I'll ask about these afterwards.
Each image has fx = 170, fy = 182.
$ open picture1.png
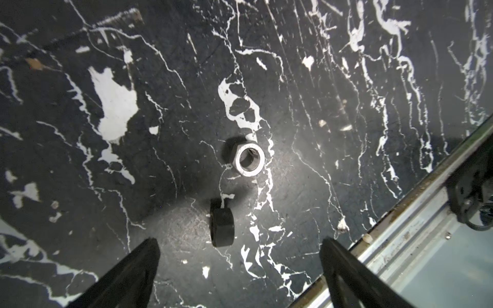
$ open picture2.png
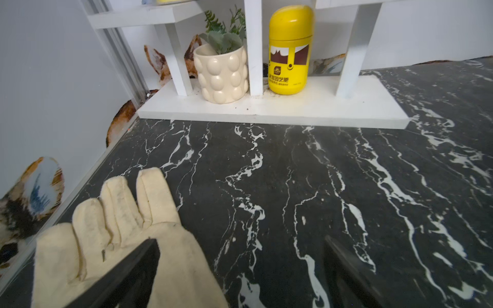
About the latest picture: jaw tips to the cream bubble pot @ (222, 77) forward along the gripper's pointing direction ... 9.9 inches
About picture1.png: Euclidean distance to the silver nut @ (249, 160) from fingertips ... 2.4 inches
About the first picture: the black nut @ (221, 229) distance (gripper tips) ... 0.9 inches
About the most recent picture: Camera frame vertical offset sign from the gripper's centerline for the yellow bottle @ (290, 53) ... Up
